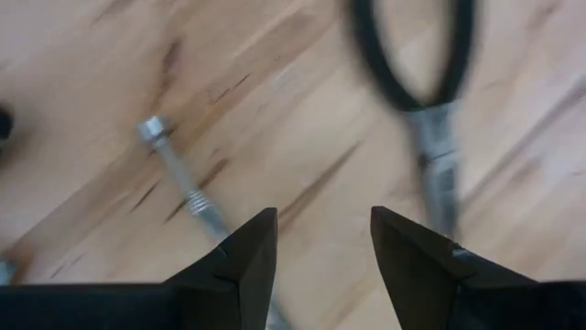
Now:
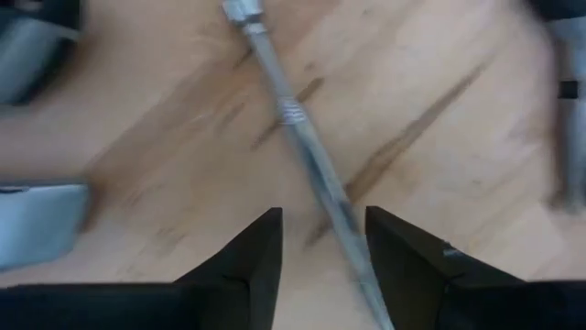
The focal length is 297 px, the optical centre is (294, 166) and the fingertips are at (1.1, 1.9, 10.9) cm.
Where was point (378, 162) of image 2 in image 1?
[279, 223]
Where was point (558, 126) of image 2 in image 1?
[421, 183]
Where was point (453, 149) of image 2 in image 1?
[342, 208]
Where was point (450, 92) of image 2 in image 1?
[334, 164]
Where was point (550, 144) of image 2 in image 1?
[420, 198]
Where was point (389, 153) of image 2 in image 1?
[287, 215]
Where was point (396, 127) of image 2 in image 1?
[292, 193]
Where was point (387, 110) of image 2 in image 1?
[283, 181]
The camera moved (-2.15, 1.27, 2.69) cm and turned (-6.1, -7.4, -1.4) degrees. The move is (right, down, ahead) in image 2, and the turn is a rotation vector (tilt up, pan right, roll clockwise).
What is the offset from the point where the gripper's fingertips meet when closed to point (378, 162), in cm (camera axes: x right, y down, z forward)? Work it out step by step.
Match in image 1: (279, 223)
Lens distortion: small
With the camera's turn undone = (279, 223) rotated by (6.1, 7.4, 1.4) degrees = (316, 191)
Shift in x = 316 - 378 = -62 px
Pixels from centre = 316 - 294 = 22 px
Depth = (focal length · move right - pixels from centre · move ahead) / shift = (297 · (-2.15) - 22 · 2.69) / (-62) = (-638.55 - 59.18) / (-62) = -697.73 / (-62) = 11.3 cm
Right of the camera = (x - centre x) · depth / focal length = (378 - 294) · 11.3 / 297 = 3.2 cm
Down from the camera = (y - centre y) · depth / focal length = (162 - 166) · 11.3 / 297 = -0.2 cm
Offset = (right, down, depth) - fingertips = (3.2, -0.2, 11.3) - (1.1, 1.9, 10.9) = (2.1, -2.1, 0.4) cm
Between the fingers? maybe
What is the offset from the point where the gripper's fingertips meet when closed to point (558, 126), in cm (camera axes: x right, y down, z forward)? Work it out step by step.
Match in image 1: (421, 183)
Lens distortion: small
With the camera's turn undone = (421, 183) rotated by (6.1, 7.4, 1.4) degrees = (469, 155)
Shift in x = 469 - 558 = -89 px
Pixels from centre = 469 - 294 = 175 px
Depth = (focal length · move right - pixels from centre · move ahead) / shift = (297 · (-2.15) - 175 · 2.69) / (-89) = (-638.55 - 470.75) / (-89) = -1109.3 / (-89) = 12.5 cm
Right of the camera ≈ 11.3 cm
Down from the camera ≈ -1.7 cm
Offset = (right, down, depth) - fingertips = (11.3, -1.7, 12.5) - (1.1, 1.9, 10.9) = (10.2, -3.6, 1.6) cm
Between the fingers? no
